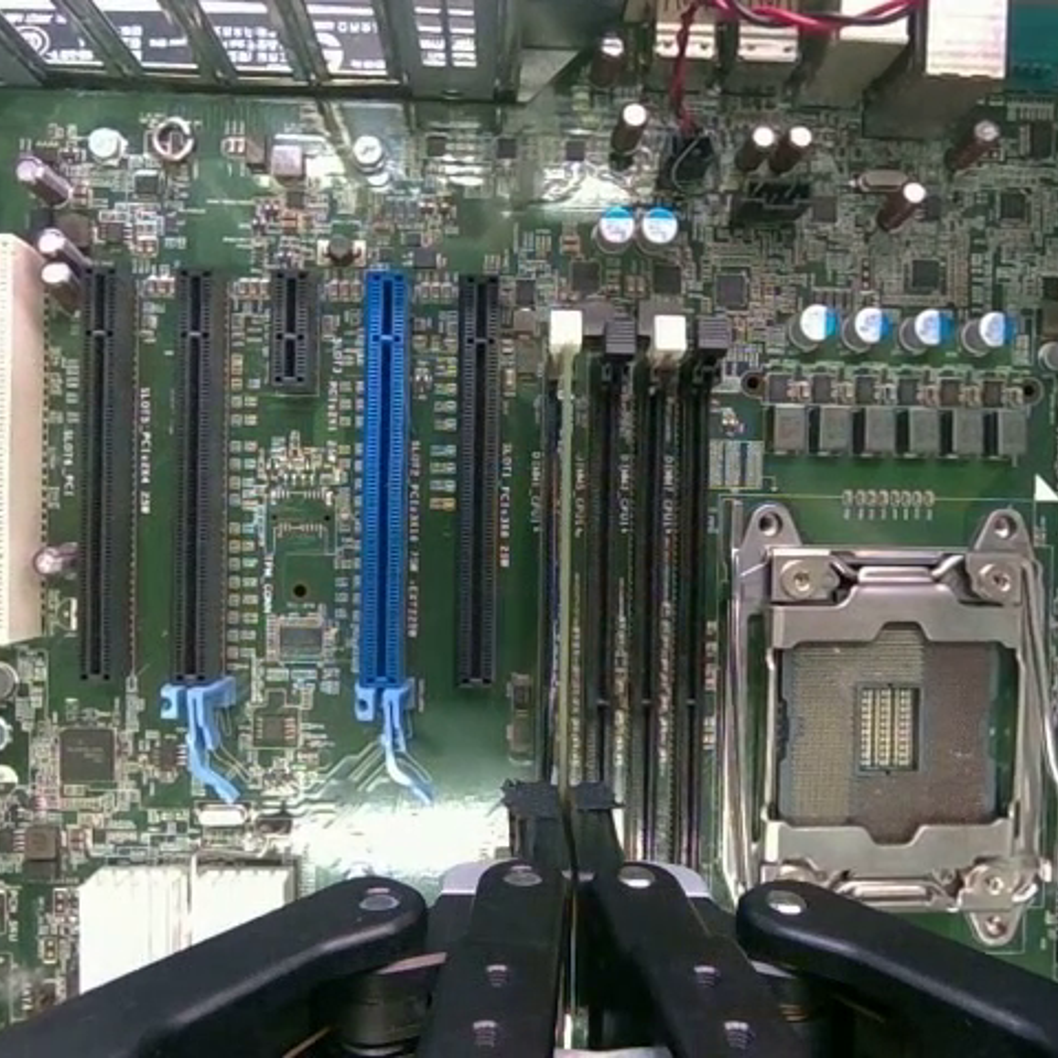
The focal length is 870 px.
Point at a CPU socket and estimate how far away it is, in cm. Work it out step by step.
Pixel: (891, 765)
Endpoints: (724, 719), (1056, 728)
Span in the image = √((1056 - 724)² + (728 - 719)²) = 332 px
Real span ≈ 7.8 cm
Distance = focal length · real span / span in the image = 870 · 7.8 / 332 = 20.4 cm
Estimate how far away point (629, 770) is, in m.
0.198
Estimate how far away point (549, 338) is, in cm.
18.1
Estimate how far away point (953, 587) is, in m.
0.199
